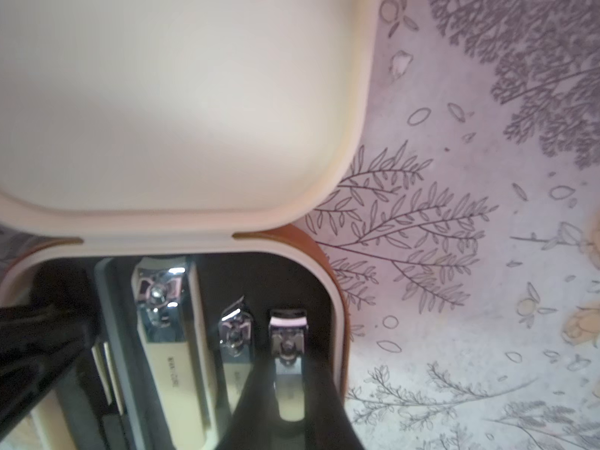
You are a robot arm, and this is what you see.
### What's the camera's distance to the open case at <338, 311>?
8.6 cm

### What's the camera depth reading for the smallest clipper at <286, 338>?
8.9 cm

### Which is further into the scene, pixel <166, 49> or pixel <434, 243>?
Pixel <434, 243>

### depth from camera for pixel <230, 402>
9.7 cm

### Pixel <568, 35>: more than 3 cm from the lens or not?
Yes

